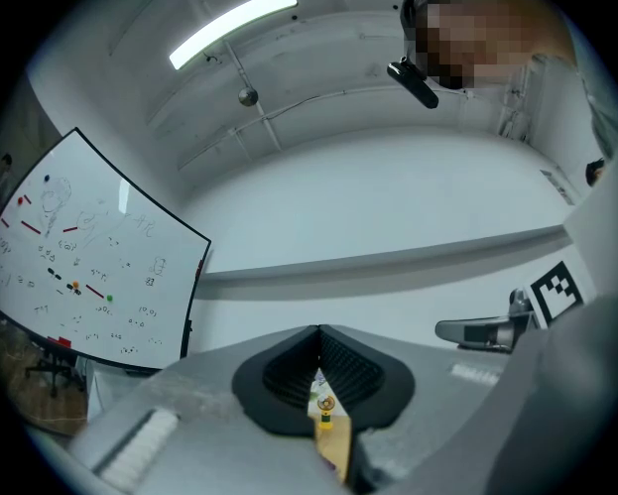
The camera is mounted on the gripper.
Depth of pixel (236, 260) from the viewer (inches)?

Pixel (236, 260) sits about 34.2 in away.

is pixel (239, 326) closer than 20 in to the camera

No

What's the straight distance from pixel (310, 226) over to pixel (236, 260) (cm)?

Looks like 49.9 cm.

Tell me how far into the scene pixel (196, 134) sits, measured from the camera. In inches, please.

Approximately 59.1 in.

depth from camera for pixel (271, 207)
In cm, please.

Around 102.7 cm.

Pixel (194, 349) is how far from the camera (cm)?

I'd estimate 79.7 cm.

